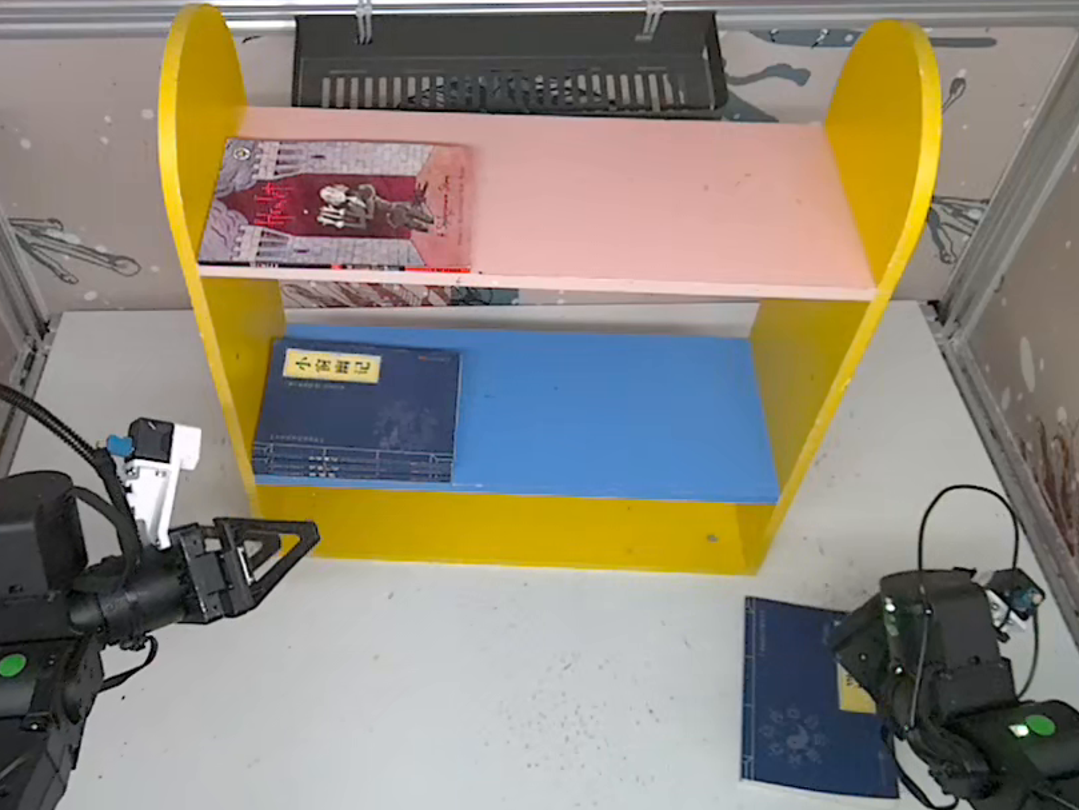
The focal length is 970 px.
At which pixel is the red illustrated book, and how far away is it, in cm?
(279, 202), 73.3 cm
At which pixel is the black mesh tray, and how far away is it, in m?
(414, 64), 0.974 m
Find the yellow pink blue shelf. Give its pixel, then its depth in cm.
(654, 316), 121.4 cm
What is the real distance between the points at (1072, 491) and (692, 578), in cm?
42.7
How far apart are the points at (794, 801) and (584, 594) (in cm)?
26.0
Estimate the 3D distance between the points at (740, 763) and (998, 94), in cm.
74.5
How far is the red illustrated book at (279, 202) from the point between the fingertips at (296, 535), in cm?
25.3
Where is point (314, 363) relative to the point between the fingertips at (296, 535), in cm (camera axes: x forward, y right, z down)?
20.4, -1.4, -13.8
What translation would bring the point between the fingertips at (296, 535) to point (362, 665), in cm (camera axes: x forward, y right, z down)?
19.5, 3.3, 15.2
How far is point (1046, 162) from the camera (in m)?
1.079
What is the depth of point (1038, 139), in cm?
105.4
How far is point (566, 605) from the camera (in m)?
0.967
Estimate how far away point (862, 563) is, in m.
1.005
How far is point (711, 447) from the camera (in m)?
0.914
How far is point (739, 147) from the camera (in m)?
0.792
